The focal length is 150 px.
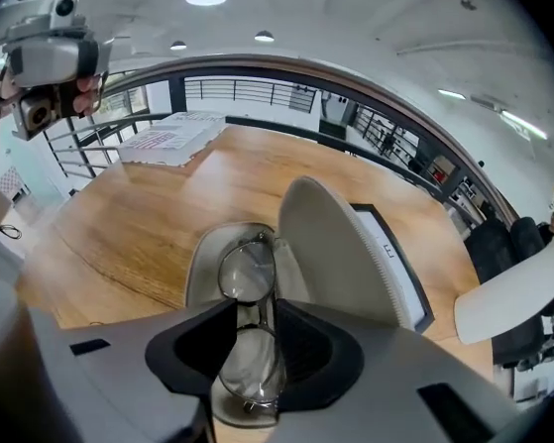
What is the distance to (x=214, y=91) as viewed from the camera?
4771 mm

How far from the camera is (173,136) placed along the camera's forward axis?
0.235 metres

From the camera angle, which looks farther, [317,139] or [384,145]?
[384,145]

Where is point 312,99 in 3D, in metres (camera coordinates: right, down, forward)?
(1.518, -4.846, 5.033)

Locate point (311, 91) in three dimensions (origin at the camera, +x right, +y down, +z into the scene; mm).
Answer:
(1474, -5100, 4845)

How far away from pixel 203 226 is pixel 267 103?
6.889 m

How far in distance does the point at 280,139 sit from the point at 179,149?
251 millimetres

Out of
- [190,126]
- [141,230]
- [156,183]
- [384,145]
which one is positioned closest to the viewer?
[141,230]

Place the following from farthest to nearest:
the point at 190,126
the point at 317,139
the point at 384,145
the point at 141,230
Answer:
the point at 384,145 → the point at 317,139 → the point at 190,126 → the point at 141,230

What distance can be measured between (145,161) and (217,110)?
7.125 metres

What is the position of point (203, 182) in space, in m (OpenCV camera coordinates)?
(-0.114, -0.062, 0.215)

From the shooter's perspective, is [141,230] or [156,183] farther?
[156,183]

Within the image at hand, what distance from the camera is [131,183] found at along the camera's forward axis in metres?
0.183

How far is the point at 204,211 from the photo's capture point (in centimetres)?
18.3

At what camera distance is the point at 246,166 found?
0.263m

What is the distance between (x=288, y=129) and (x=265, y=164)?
312mm

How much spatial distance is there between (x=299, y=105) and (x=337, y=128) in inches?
69.14

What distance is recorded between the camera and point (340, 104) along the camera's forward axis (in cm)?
564.8

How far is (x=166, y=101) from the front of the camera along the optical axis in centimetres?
354.7

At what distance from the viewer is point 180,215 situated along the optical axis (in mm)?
171

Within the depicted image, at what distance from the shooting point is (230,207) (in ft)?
0.646

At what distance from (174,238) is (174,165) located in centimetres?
15.9
